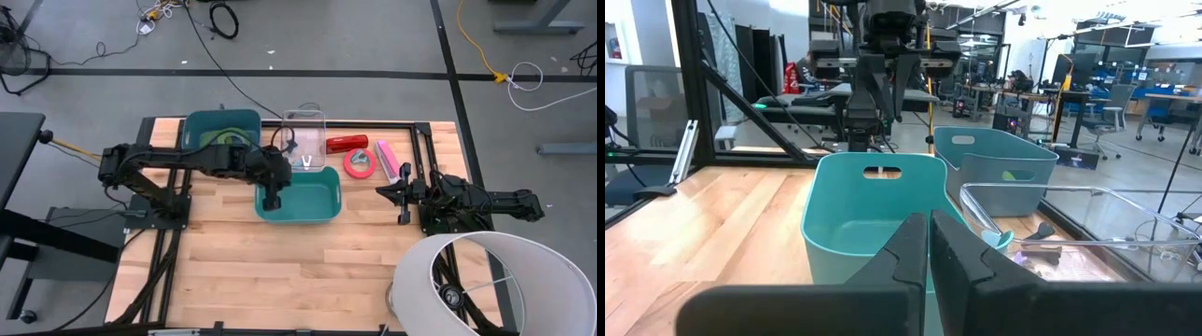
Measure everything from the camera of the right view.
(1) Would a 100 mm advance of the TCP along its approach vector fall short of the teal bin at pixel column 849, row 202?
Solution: Yes
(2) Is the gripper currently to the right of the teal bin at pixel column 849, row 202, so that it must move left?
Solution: Yes
